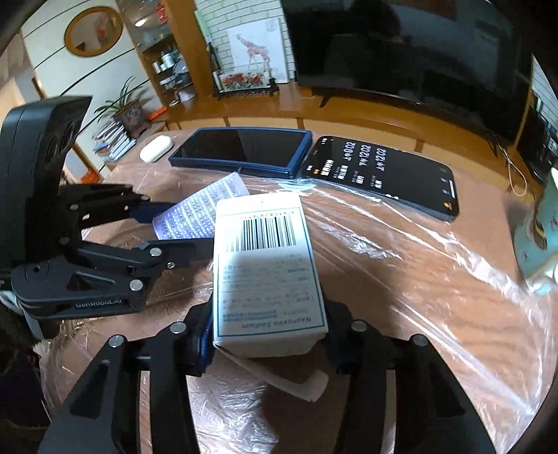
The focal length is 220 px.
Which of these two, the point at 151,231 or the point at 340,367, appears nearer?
the point at 340,367

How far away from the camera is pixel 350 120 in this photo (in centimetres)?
77.6

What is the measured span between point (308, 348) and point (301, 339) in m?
0.020

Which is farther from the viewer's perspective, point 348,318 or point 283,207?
point 283,207

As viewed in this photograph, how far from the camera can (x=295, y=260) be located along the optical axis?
91 millimetres

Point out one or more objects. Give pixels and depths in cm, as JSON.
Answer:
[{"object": "white medicine box", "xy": [265, 265], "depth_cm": 9.1}, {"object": "folded paper leaflet", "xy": [312, 387], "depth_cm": 9.5}]

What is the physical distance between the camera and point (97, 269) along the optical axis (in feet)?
0.311

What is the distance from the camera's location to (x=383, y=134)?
74.8 centimetres

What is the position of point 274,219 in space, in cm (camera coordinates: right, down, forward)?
(0.3, -0.7, 10.4)

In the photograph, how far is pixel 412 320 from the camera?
0.326ft

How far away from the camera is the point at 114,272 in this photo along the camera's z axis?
0.102 metres

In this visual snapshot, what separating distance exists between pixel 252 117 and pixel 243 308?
1139 mm

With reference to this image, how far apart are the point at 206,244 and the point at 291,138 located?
13.1 cm

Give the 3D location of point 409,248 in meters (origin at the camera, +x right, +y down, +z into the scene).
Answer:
(0.096, 0.009, 0.123)

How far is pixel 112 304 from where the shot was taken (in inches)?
3.31

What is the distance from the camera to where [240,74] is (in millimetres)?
1030

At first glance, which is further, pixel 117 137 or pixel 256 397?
pixel 117 137

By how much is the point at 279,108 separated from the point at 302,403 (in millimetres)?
1114
